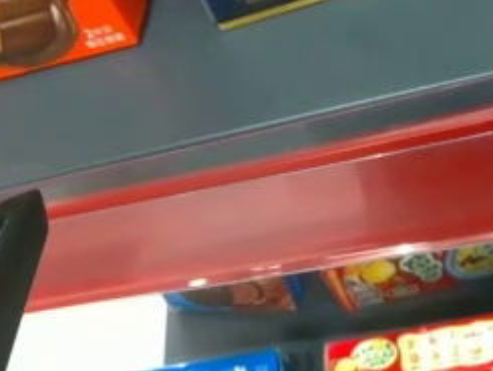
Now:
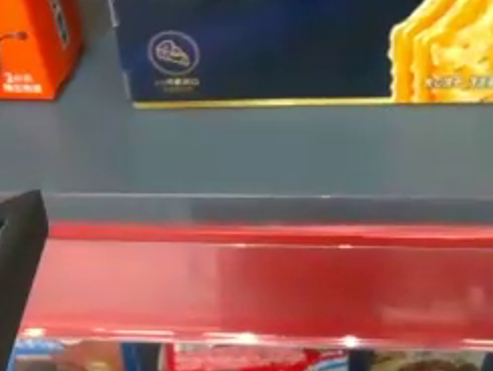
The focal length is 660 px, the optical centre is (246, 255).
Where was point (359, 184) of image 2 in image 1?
[487, 56]
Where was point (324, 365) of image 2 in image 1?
hidden
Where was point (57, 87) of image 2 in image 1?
[138, 29]
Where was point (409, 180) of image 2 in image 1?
out of view
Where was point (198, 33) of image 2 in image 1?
out of view
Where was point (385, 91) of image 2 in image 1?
out of view
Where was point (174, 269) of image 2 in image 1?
[300, 197]
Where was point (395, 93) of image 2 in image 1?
out of view
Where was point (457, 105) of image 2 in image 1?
out of view
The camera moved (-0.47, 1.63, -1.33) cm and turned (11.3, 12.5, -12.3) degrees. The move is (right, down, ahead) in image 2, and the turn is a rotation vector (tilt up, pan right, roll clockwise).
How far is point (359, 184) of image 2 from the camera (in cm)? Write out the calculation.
In image 1: (487, 56)
Lens distortion: small
Corrected for the turn = (487, 56) rotated by (-11.3, -12.5, 12.3) degrees = (349, 234)
Parallax in y = 234 - 184 = 50 px
Pixels from centre = 234 - 255 = -21 px
Depth = (focal length * move down - pixels from centre * move ahead) / parallax = (660 * 1.63 - (-21) * (-1.33)) / 50 = (1075.8 - 27.93) / 50 = 1047.87 / 50 = 21.0 cm
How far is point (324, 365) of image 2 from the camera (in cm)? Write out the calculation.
In image 1: hidden, so can't triangulate
Depth by eye ~ 53.2 cm
